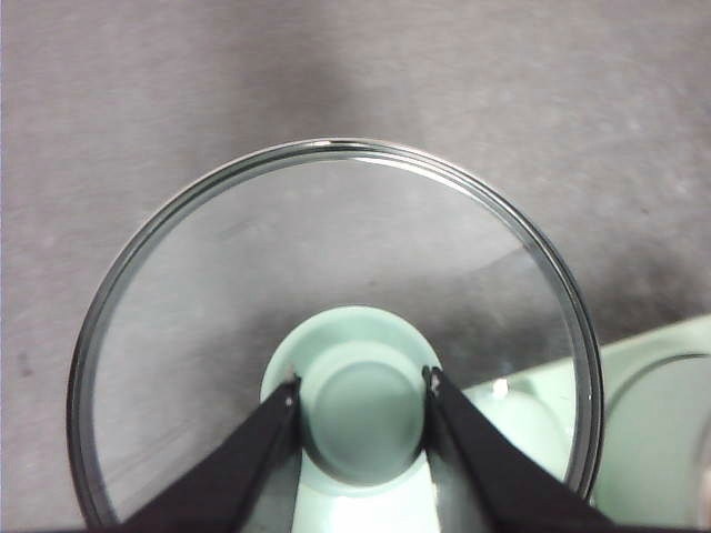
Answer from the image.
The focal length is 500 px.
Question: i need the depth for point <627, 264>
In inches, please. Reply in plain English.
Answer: Seen from the camera, point <627, 264> lies at a depth of 15.2 inches.

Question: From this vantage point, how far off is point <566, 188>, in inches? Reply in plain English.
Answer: The range from the camera to point <566, 188> is 15.5 inches.

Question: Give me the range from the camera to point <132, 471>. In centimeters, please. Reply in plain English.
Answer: The distance between the lens and point <132, 471> is 32.2 centimeters.

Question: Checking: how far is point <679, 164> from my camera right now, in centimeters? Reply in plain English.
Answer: The estimated depth of point <679, 164> from the camera is 40.8 centimeters.

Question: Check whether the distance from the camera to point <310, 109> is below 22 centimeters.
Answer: No.

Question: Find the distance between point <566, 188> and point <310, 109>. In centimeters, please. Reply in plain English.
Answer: The vector from point <566, 188> to point <310, 109> has a length of 20.7 centimeters.

